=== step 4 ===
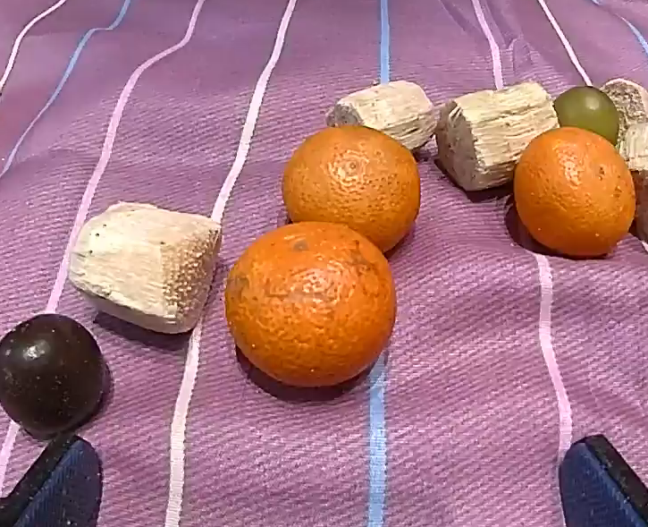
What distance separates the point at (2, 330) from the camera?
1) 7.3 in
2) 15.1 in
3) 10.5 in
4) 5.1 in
4
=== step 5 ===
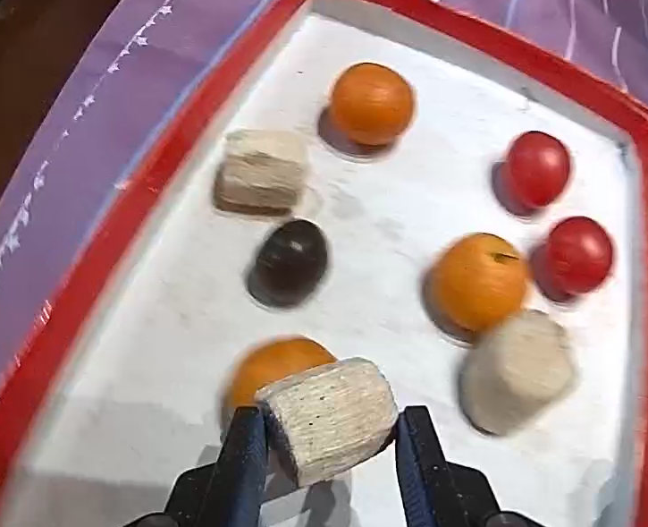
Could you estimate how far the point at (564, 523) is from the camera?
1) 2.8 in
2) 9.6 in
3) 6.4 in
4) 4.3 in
3
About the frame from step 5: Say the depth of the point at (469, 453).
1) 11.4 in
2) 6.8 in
2
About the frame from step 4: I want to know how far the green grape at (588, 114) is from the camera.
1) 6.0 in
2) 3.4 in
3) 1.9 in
1
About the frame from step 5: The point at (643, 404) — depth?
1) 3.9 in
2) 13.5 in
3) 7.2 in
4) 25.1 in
3
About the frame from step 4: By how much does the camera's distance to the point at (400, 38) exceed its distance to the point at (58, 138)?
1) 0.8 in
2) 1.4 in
2
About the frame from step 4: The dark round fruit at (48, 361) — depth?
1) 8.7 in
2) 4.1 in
2
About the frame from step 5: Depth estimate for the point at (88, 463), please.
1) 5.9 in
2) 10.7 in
1
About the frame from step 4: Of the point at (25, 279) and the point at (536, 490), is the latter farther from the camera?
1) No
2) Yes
1
